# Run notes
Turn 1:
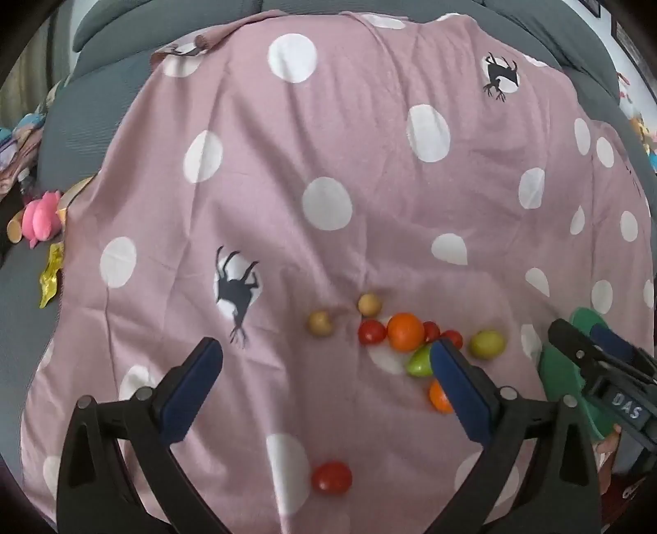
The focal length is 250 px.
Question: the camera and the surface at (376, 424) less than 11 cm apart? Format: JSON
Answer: {"answer": false}

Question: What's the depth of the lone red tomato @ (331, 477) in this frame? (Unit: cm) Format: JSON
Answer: {"answer_cm": 14.2}

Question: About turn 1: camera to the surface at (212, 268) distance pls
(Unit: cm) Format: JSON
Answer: {"answer_cm": 26.0}

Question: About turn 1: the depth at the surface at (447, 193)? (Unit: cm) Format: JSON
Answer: {"answer_cm": 30.1}

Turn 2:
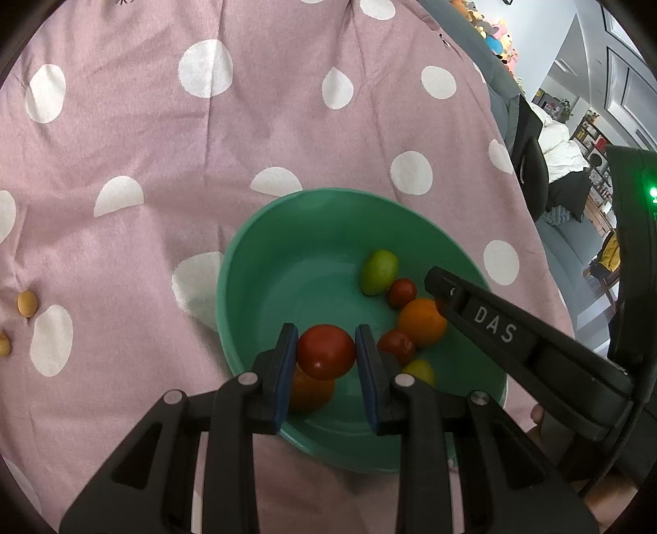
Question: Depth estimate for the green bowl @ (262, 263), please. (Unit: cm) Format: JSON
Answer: {"answer_cm": 17.8}

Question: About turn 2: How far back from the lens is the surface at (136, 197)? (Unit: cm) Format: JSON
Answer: {"answer_cm": 22.0}

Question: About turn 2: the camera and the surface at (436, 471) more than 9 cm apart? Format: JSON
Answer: {"answer": false}

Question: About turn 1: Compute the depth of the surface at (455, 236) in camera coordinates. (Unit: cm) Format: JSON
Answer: {"answer_cm": 34.6}

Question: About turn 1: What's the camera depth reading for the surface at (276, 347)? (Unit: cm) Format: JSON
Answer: {"answer_cm": 20.6}

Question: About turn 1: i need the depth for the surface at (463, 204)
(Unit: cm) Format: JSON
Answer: {"answer_cm": 30.9}

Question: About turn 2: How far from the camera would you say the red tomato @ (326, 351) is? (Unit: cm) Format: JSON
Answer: {"answer_cm": 10.5}

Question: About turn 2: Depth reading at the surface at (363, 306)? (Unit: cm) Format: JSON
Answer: {"answer_cm": 23.1}

